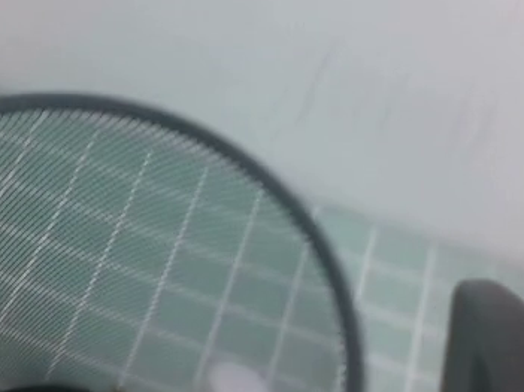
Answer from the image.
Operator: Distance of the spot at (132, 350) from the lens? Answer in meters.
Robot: 0.688 m
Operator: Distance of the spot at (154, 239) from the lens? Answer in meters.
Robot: 0.716 m
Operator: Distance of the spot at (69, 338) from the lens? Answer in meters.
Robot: 0.685 m
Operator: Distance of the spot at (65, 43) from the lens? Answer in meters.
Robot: 0.721 m
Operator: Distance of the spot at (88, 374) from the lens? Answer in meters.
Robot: 0.676 m
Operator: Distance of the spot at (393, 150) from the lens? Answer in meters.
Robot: 0.710 m
